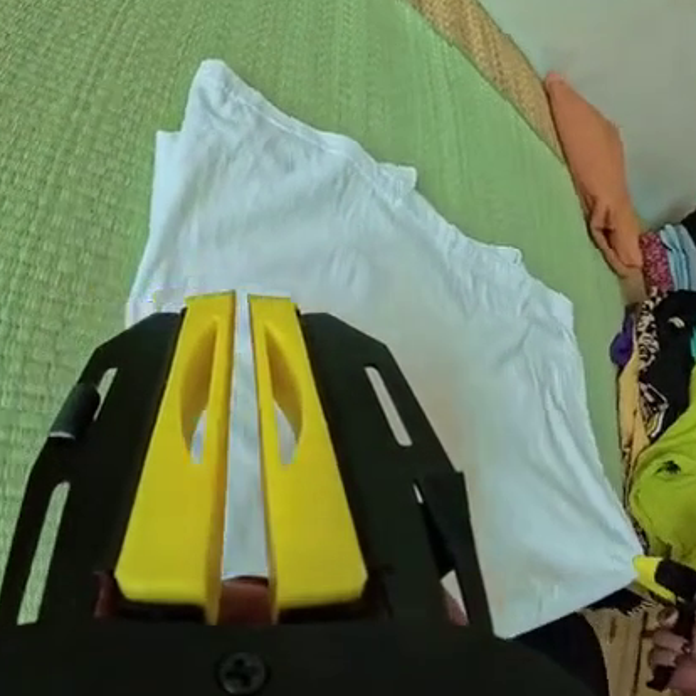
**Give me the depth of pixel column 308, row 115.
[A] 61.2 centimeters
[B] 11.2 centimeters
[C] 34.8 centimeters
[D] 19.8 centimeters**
C

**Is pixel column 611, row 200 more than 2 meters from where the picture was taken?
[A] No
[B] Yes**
A

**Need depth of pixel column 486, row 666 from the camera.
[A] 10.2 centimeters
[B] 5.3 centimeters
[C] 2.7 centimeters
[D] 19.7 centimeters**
B

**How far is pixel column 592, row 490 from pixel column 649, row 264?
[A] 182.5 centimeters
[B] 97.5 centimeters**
B

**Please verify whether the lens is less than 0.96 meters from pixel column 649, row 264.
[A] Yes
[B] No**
B

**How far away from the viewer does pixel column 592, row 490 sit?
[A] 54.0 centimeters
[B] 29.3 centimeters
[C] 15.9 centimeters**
A

